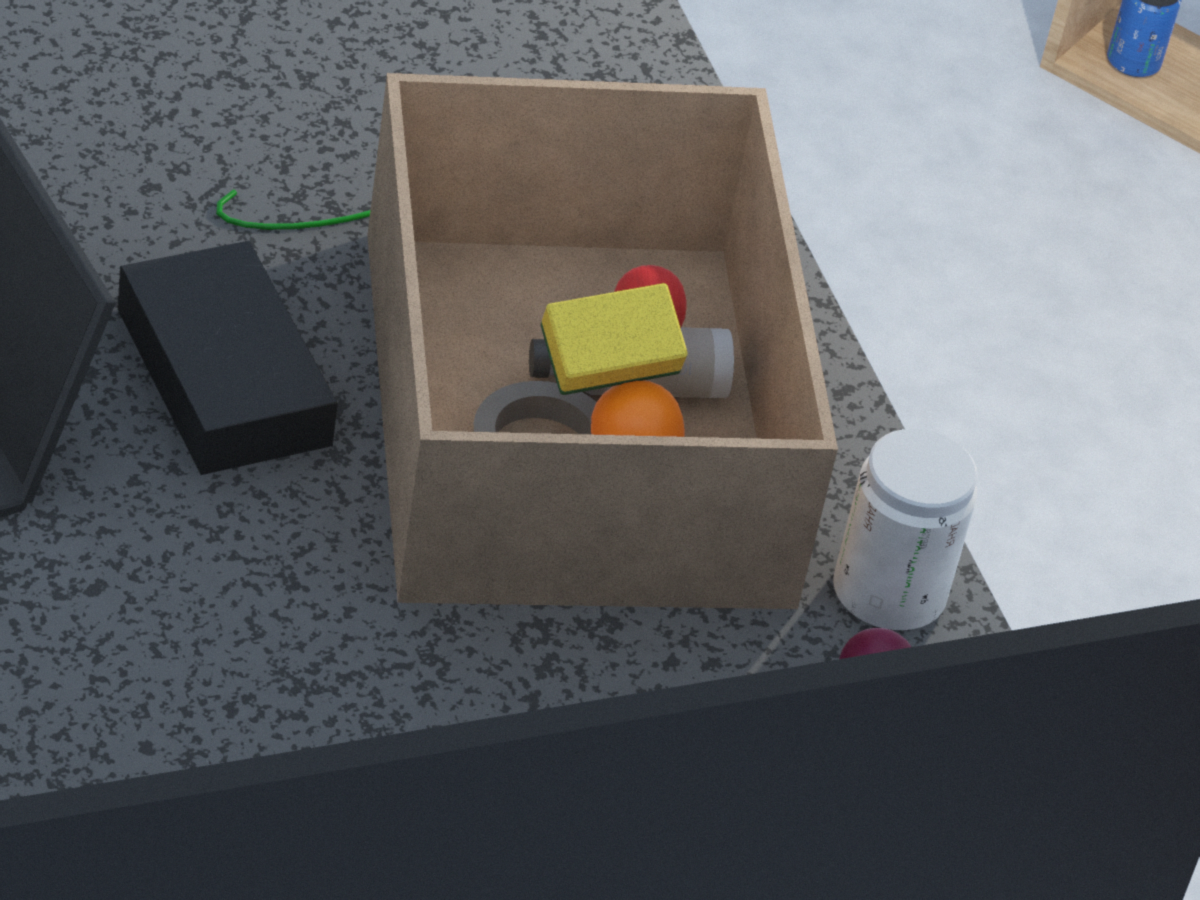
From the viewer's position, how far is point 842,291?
14.097 feet

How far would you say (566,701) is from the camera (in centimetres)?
273.1

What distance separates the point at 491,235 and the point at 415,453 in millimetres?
411

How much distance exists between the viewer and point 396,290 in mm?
2833

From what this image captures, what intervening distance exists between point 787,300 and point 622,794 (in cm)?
60.7

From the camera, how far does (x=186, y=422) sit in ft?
9.34

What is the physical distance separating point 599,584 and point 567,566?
3.2 centimetres

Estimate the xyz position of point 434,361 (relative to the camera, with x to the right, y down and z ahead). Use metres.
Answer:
(-0.129, -0.069, 2.958)

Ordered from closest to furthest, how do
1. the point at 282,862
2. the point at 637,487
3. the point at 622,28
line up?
the point at 282,862
the point at 637,487
the point at 622,28

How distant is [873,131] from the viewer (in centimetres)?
450.6

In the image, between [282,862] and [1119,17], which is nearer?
[282,862]

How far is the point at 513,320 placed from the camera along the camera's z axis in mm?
3003

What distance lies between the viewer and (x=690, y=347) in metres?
2.93

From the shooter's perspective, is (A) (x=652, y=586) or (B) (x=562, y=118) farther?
(B) (x=562, y=118)

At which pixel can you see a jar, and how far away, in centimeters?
(906, 529), 274.1 centimeters

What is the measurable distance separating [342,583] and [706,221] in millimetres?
487

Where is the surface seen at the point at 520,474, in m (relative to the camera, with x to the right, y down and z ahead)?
(-0.057, 0.017, 2.693)

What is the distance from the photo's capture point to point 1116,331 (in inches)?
169.72
